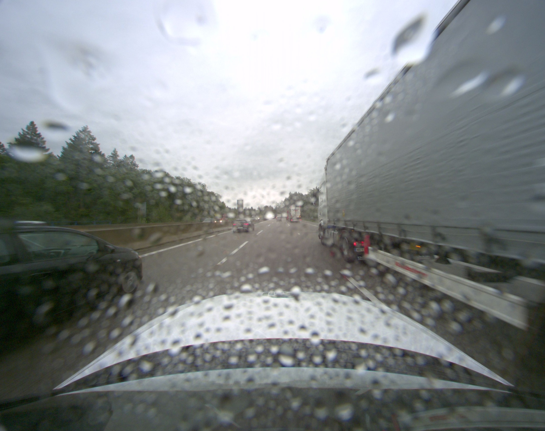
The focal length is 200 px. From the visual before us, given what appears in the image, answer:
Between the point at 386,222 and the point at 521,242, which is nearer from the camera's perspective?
the point at 521,242

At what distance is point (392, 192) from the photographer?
383 cm

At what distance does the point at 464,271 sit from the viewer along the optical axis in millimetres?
2193

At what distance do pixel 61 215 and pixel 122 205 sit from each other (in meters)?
29.3

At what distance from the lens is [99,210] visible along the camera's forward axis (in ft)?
223

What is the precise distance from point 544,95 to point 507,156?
19.8 inches

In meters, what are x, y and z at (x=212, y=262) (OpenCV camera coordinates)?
(-2.17, 1.61, 6.95)

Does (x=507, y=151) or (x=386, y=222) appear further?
(x=386, y=222)

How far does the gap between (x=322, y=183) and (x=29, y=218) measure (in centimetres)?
4064

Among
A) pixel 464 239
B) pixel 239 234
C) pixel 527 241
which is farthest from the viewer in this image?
pixel 239 234

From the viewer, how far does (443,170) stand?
258 centimetres

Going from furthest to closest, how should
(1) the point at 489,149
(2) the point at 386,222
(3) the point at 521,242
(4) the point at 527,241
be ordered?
(2) the point at 386,222 > (1) the point at 489,149 > (3) the point at 521,242 > (4) the point at 527,241

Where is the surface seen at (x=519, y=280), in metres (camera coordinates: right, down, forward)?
(2.10, 0.56, 1.76)

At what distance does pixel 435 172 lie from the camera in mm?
2660

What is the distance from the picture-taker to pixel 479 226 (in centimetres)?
215

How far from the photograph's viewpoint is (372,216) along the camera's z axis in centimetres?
462

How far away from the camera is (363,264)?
538cm

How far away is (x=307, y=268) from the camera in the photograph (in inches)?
233

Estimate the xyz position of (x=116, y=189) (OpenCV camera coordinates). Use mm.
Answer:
(-45601, -6940, 58313)

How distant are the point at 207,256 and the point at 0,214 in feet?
220

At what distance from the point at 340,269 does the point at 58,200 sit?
269ft

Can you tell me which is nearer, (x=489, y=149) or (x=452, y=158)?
(x=489, y=149)

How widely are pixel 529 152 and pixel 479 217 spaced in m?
0.68
